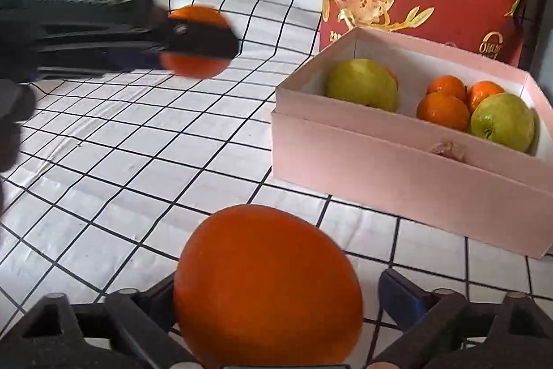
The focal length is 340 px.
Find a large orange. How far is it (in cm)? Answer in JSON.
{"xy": [268, 286], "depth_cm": 9.5}
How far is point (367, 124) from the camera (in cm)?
17.9
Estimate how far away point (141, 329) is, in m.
0.069
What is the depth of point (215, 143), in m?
0.271
